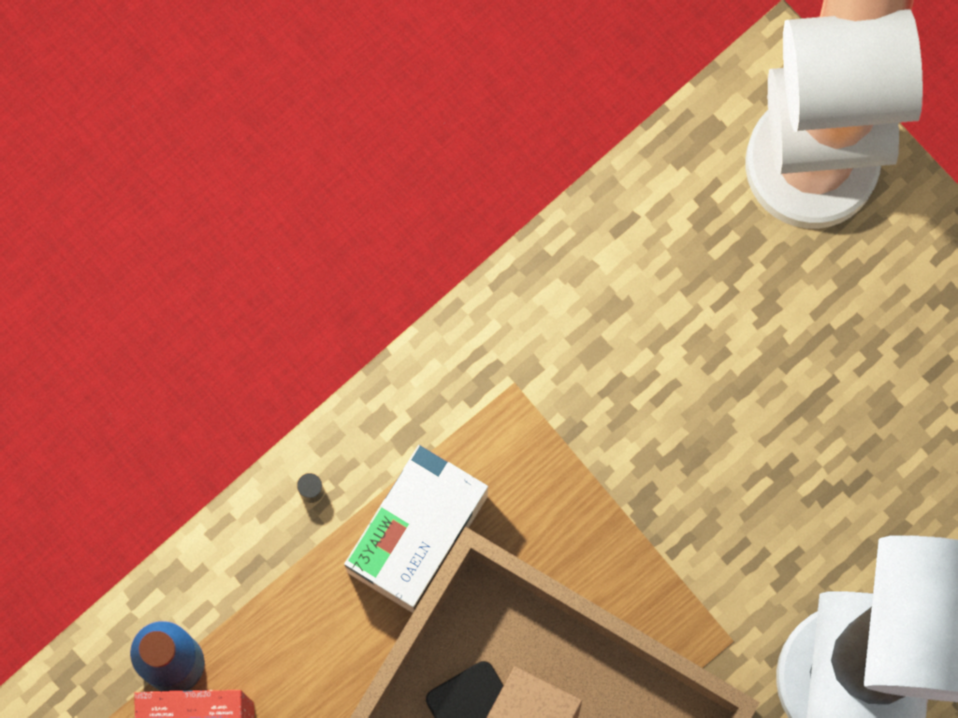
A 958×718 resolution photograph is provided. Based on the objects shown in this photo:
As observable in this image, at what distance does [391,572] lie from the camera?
2.935m

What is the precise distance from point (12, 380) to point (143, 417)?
15.7 centimetres

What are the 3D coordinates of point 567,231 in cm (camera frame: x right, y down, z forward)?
(8.1, -11.7, 306.0)

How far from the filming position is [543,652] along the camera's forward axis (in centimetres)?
299.2

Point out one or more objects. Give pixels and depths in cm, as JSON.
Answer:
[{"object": "bottle", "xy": [166, 656], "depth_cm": 283.1}]

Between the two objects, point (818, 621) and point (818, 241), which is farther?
point (818, 241)

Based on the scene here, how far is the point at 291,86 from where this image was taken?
12.758 ft

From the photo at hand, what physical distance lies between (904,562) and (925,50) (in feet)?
5.305

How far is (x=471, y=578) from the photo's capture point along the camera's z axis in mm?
3003

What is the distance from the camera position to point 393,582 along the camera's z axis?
293.4cm

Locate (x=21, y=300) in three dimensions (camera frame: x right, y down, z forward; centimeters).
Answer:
(-52.7, -6.7, 384.7)

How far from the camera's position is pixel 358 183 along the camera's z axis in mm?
3869

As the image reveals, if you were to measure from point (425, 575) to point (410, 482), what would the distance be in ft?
0.273

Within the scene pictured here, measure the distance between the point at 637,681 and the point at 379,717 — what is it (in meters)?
0.233

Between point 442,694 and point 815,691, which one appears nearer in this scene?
point 815,691

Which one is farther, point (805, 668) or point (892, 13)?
point (805, 668)

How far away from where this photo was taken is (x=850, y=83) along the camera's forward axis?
2692mm

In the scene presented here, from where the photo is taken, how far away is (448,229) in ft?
12.666
